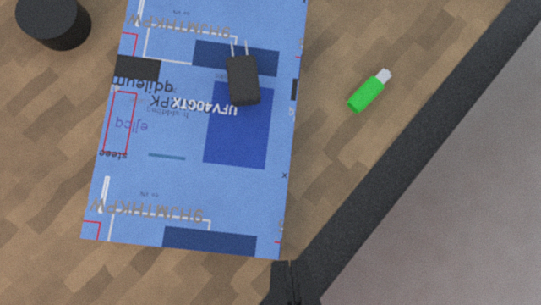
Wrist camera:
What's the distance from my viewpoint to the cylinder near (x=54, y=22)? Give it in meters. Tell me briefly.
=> Looking through the camera, the cylinder near (x=54, y=22) is about 0.247 m away.
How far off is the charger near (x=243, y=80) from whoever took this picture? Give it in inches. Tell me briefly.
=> Measured from the camera, the charger near (x=243, y=80) is 8.9 in away.
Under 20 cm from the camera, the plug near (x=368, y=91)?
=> no
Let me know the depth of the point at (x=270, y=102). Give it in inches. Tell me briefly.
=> The z-distance from the camera to the point at (x=270, y=102) is 9.7 in.
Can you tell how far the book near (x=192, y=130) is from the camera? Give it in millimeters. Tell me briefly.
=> From the viewpoint of this photo, the book near (x=192, y=130) is 238 mm away.
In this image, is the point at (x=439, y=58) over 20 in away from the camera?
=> no
